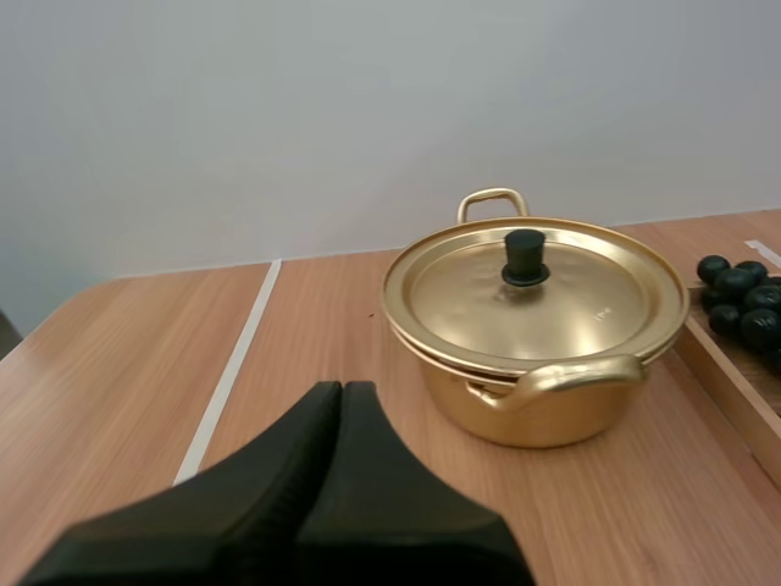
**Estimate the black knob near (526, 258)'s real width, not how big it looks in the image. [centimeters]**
2.0 cm

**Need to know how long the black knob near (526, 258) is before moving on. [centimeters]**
3.2 cm

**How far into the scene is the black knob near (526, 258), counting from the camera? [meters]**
0.261 m

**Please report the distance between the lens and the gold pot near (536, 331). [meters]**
0.241 m

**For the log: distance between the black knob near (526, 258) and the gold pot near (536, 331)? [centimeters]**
4.3 cm

